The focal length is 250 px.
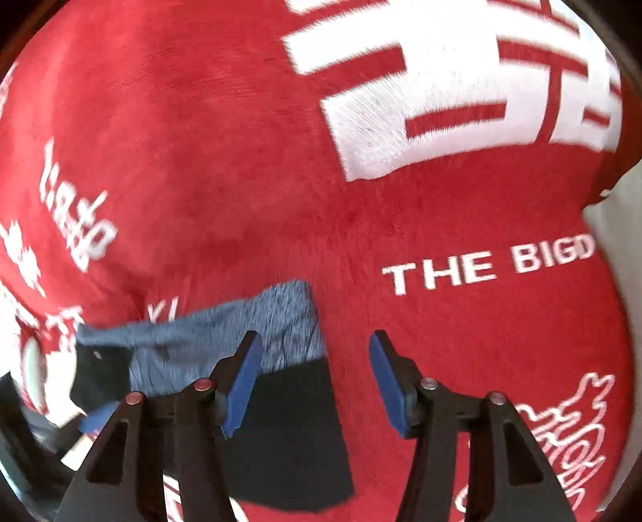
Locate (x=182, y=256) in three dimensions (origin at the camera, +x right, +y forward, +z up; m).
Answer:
(-0.162, 0.269, 0.022)

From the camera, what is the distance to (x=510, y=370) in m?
0.144

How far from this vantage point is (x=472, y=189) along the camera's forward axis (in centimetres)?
19.1

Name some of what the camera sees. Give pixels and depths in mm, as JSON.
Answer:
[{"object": "pants", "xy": [289, 433], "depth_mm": 184}, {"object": "red blanket", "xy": [240, 161], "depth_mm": 165}]

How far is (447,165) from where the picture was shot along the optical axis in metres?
0.178

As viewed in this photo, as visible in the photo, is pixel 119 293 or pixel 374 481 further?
pixel 119 293

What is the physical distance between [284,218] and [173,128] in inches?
5.21

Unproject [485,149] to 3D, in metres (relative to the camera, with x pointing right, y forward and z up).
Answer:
(0.149, 0.159, 0.110)

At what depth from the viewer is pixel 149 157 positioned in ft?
0.468

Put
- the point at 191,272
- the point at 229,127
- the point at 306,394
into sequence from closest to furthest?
the point at 229,127, the point at 306,394, the point at 191,272

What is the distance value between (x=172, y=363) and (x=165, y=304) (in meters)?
0.107

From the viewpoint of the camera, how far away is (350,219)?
0.233 m

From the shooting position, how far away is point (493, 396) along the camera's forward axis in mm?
63

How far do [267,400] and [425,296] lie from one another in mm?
166

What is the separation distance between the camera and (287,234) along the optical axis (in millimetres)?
253

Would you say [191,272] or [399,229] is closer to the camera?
[399,229]

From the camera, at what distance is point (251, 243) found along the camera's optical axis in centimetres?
26.3

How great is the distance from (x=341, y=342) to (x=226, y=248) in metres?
0.163
